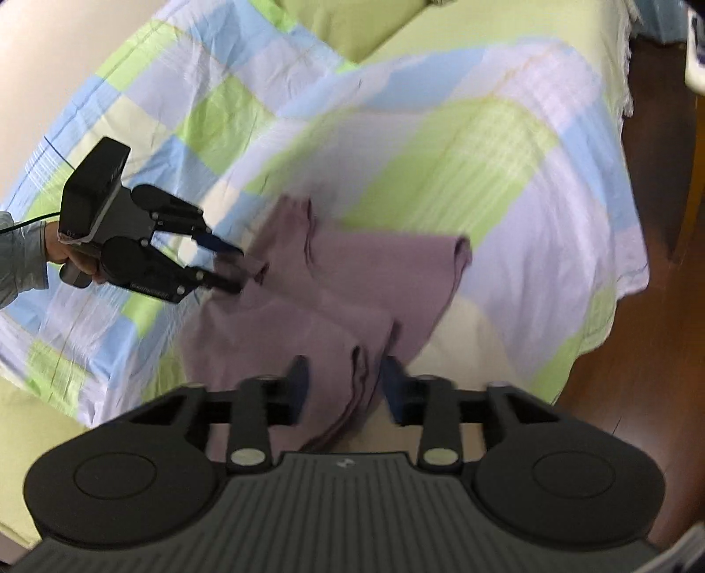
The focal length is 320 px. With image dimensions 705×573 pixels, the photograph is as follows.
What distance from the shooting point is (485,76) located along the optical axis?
27.1 cm

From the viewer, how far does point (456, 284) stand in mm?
188

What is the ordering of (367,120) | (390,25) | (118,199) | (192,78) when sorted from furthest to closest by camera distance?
(390,25)
(192,78)
(367,120)
(118,199)

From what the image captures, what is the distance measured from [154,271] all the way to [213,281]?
0.056 metres

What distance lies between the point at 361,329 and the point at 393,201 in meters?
0.123

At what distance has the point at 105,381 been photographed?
51.8cm

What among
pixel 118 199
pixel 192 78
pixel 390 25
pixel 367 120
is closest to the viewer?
pixel 118 199

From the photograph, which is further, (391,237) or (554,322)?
(391,237)

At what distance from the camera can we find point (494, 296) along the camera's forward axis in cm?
18.2

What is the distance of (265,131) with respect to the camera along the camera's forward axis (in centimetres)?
60.7

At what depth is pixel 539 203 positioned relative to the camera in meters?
0.199

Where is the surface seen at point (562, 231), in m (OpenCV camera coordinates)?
(0.159, -0.040, 0.203)

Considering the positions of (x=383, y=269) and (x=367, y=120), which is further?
(x=367, y=120)

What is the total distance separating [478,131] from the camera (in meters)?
0.238

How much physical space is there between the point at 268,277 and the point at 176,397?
0.734 ft

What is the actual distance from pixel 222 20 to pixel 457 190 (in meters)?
0.636

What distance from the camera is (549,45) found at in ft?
0.833

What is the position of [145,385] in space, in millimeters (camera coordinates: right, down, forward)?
(-289, 143, 396)

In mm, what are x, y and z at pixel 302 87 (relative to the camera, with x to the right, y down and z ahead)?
(-91, -418, 602)

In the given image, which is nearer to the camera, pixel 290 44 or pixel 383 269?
pixel 383 269

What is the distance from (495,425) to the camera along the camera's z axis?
0.232 ft

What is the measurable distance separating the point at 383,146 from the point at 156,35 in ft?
1.839

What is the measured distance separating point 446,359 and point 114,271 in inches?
9.63
